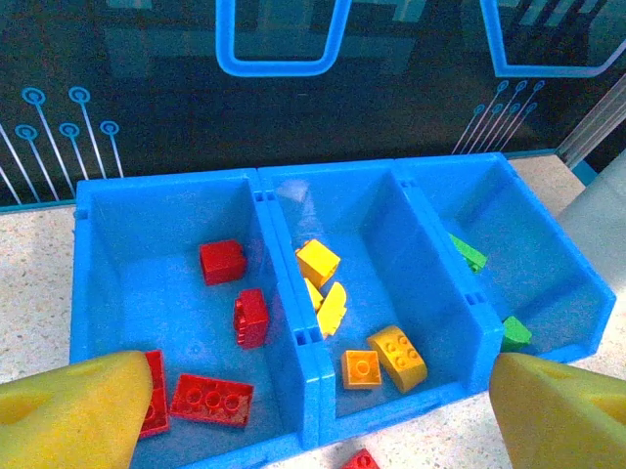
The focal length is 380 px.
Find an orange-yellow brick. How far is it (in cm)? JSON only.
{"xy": [398, 356], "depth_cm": 37.1}
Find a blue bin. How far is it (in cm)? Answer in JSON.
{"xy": [142, 297], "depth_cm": 37.9}
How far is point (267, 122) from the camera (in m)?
0.46
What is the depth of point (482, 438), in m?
0.37
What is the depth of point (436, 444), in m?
0.35
